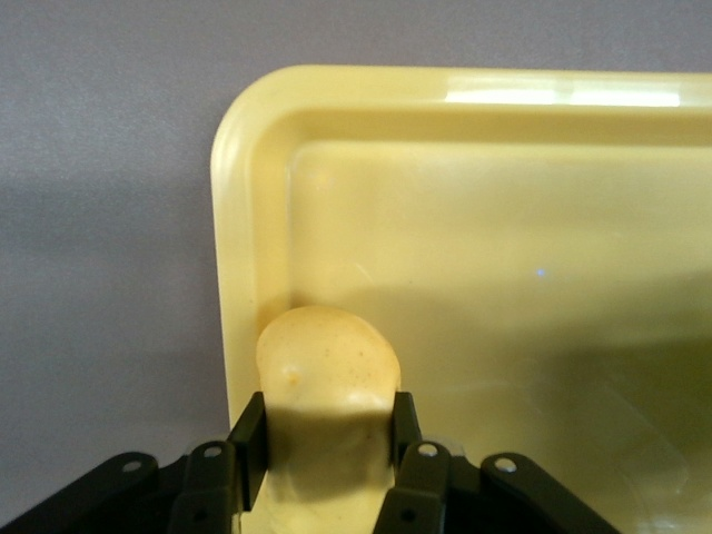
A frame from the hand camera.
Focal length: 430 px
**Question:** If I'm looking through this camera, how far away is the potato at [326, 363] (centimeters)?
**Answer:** 13.0 centimeters

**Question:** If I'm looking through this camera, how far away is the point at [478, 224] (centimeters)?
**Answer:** 19.6 centimeters

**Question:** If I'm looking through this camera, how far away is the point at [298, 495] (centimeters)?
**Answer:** 13.1 centimeters

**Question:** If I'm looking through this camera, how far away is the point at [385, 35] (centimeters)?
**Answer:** 17.6 centimeters

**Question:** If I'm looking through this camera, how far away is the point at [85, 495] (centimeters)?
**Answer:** 9.7 centimeters

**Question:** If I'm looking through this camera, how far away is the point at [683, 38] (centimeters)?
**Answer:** 18.2 centimeters

